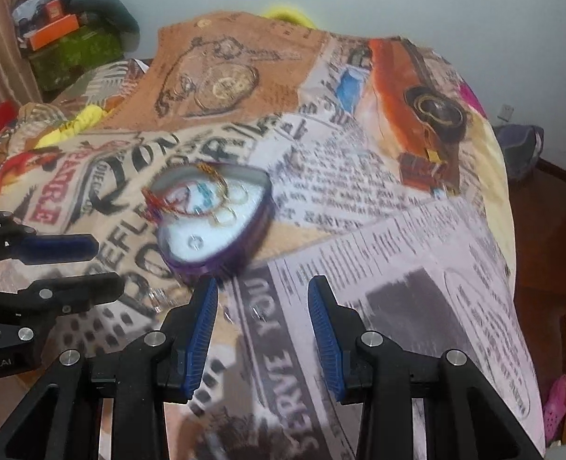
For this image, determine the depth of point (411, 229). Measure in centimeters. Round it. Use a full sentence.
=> Point (411, 229) sits 23 centimeters from the camera.
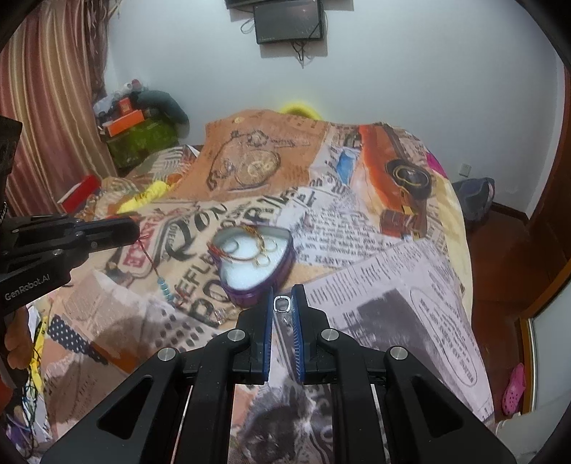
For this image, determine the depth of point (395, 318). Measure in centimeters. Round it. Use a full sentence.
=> Point (395, 318) sits 20 centimeters from the camera.
